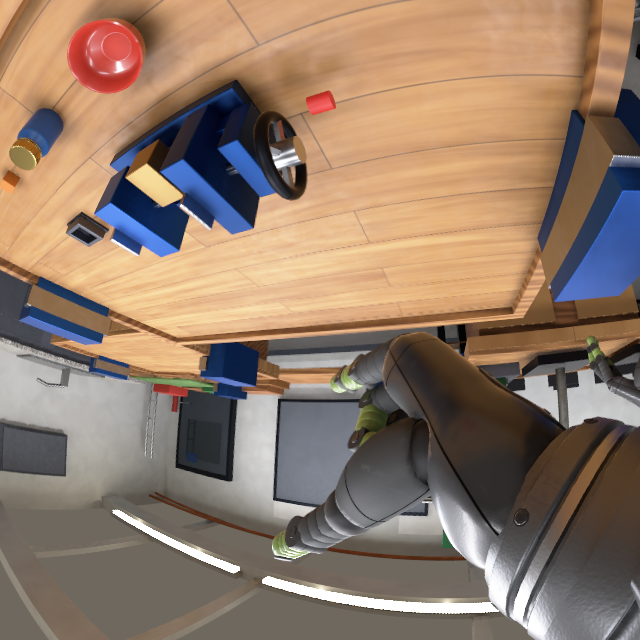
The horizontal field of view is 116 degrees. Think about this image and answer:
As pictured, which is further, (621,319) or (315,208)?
(621,319)

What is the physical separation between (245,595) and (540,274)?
143.29 inches

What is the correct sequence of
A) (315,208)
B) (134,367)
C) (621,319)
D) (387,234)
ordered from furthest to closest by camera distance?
1. (134,367)
2. (621,319)
3. (387,234)
4. (315,208)

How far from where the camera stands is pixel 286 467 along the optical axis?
4558 mm

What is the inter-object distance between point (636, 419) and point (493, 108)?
5300 millimetres

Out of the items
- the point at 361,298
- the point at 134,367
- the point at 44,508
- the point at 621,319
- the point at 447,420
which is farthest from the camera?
the point at 44,508

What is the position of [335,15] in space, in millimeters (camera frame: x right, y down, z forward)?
(17, -333, 230)

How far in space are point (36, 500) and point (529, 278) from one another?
6.173 m

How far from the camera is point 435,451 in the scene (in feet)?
0.256

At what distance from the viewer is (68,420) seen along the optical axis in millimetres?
3840

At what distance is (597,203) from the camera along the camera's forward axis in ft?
0.962

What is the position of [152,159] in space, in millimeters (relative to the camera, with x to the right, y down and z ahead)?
(-214, -205, 327)

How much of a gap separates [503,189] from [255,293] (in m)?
0.753

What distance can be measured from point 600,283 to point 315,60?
614mm

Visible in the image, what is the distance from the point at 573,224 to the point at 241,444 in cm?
557.8

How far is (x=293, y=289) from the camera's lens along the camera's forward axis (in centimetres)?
93.8

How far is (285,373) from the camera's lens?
3000mm

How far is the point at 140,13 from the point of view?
0.195 metres

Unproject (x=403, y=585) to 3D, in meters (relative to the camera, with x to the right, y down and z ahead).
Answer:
(0.871, 2.770, 2.383)

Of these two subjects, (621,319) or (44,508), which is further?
(44,508)

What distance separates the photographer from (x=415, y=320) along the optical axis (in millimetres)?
1099

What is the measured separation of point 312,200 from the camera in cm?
55.5

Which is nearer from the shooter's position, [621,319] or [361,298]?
[361,298]
